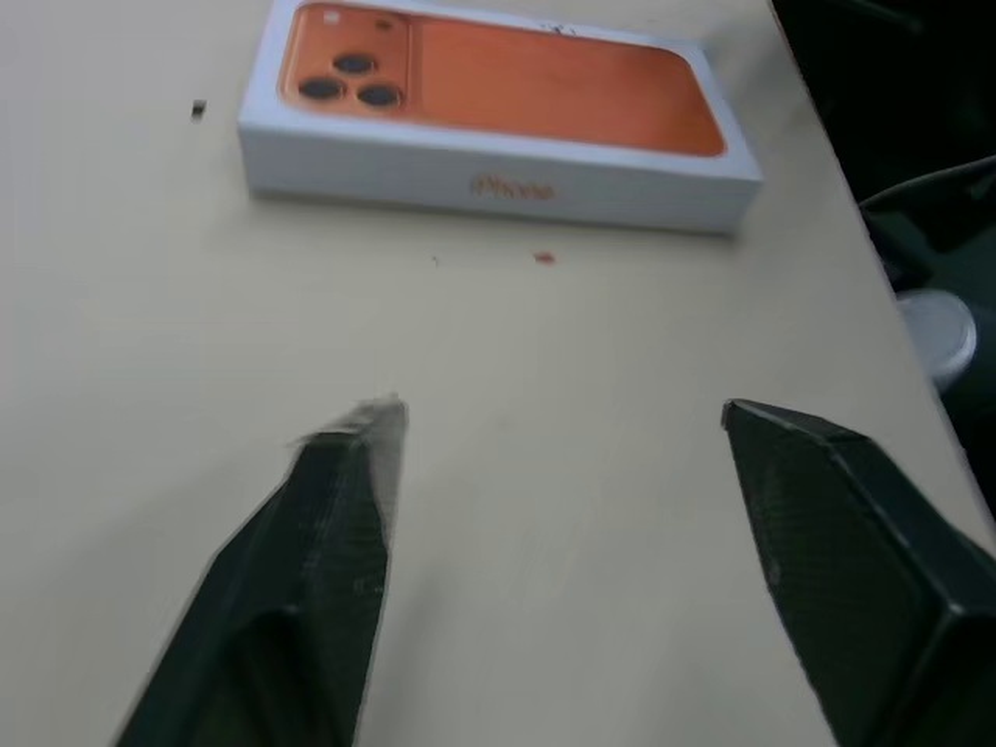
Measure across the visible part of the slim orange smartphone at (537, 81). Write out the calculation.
Real span ≈ 16.8 cm
Edges: (284, 53), (705, 100)
Apparent span = √((705 - 284)² + (100 - 53)²) = 424 px
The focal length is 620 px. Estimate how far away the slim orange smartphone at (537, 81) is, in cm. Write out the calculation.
Distance from the camera = focal length × real span / apparent span = 620 × 16.8 / 424 = 24.6 cm
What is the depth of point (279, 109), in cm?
20.1
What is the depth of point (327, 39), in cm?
22.7
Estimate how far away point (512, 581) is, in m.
0.14
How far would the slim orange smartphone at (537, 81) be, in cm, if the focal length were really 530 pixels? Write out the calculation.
Distance from the camera = focal length × real span / apparent span = 530 × 16.8 / 424 = 21.0 cm
